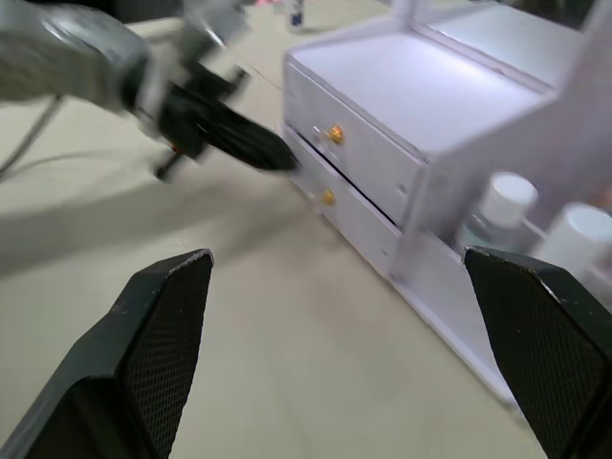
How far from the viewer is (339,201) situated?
29.0 centimetres

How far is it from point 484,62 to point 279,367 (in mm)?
268

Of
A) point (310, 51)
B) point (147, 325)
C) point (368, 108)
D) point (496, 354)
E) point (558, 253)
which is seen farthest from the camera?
point (310, 51)

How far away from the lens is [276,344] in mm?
249

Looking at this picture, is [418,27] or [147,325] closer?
[147,325]

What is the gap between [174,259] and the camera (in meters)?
0.08

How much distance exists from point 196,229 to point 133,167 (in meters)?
0.10

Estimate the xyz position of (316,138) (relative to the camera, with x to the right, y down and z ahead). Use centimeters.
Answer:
(0.8, -6.4, 28.4)

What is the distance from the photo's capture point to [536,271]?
7.4 centimetres

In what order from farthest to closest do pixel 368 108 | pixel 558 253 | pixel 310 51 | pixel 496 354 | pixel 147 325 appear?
pixel 310 51, pixel 368 108, pixel 558 253, pixel 496 354, pixel 147 325

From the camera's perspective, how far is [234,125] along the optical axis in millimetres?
275

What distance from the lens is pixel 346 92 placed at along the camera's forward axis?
244 millimetres

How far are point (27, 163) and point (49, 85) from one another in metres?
0.14

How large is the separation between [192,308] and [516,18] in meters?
0.41

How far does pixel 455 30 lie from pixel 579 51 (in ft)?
0.41

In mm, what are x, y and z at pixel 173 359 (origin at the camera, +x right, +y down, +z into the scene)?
(-25, 26, 72)

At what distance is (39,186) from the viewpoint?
334 mm

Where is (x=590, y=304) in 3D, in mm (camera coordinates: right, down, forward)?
(50, 14, 66)

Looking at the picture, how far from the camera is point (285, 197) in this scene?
350 millimetres

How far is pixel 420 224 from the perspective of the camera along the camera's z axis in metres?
0.24

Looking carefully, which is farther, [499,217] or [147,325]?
[499,217]

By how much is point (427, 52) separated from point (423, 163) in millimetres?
148

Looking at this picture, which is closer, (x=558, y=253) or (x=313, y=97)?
(x=558, y=253)
